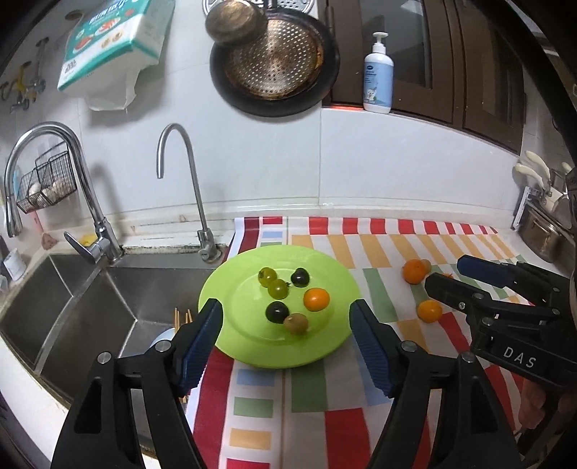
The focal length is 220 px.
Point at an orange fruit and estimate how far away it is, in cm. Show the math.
Position in the image: (317, 298)
Opposite edges: (316, 288), (316, 311)
Span in the image = 311 - 288 = 23 px
True span ≈ 3.0 cm
Distance = focal length · true span / span in the image = 220 · 3.0 / 23 = 28.7 cm
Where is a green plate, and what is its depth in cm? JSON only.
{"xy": [249, 337], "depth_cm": 24.7}
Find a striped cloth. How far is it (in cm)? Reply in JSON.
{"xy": [321, 414], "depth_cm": 17.2}
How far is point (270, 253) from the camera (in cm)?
37.1
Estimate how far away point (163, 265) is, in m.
0.403
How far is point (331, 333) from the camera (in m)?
0.242
